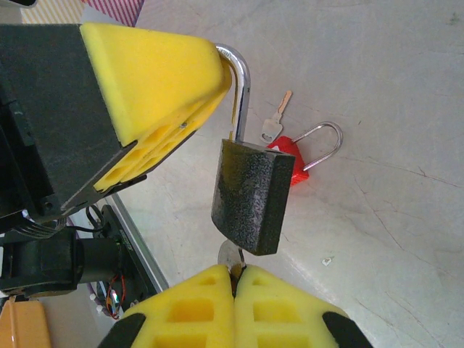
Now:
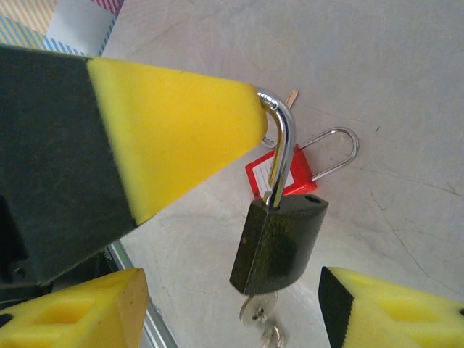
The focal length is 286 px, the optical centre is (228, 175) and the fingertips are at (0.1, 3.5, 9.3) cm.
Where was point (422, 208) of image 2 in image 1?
[397, 190]
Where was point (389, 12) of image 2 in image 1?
[369, 18]
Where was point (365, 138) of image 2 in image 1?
[349, 131]
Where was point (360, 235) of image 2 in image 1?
[346, 217]
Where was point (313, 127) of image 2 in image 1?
[305, 123]
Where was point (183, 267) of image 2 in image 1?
[195, 254]
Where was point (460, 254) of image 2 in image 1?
[429, 229]
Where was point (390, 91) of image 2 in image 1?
[370, 88]
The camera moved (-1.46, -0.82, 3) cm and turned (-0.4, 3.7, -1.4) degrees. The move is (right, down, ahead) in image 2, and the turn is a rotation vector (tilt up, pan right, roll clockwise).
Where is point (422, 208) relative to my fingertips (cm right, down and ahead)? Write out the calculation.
In image 1: (397, 190)
Lens distortion: small
With the camera's turn undone = (397, 190) rotated by (0.4, -3.7, 1.4) degrees = (373, 191)
Parallax in x = 373 - 422 = -49 px
Pixels from centre = 373 - 228 = 145 px
Depth = (focal length · move right - pixels from centre · move ahead) / parallax = (286 · (-1.46) - 145 · 3) / (-49) = (-417.56 - 435) / (-49) = -852.56 / (-49) = 17.4 cm
Right of the camera = (x - centre x) · depth / focal length = (422 - 228) · 17.4 / 286 = 11.8 cm
Down from the camera = (y - centre y) · depth / focal length = (208 - 175) · 17.4 / 286 = 2.0 cm
From the fingertips = (right, down, depth) - fingertips = (11.8, 2.0, 17.4) - (0.1, 3.5, 9.3) = (11.7, -1.5, 8.1) cm
If I closed now, would that point be between the fingertips? no
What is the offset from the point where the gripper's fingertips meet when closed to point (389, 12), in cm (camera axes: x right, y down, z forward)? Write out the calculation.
In image 1: (369, 18)
Lens distortion: small
With the camera's turn undone = (369, 18) rotated by (0.4, -3.7, 1.4) degrees = (351, 23)
Parallax in x = 351 - 389 = -38 px
Pixels from centre = 351 - 228 = 123 px
Depth = (focal length · move right - pixels from centre · move ahead) / parallax = (286 · (-1.46) - 123 · 3) / (-38) = (-417.56 - 369) / (-38) = -786.56 / (-38) = 20.7 cm
Right of the camera ≈ 11.8 cm
Down from the camera ≈ -11.9 cm
From the fingertips = (right, down, depth) - fingertips = (11.8, -11.9, 20.7) - (0.1, 3.5, 9.3) = (11.7, -15.4, 11.4) cm
If I closed now, would that point be between the fingertips? no
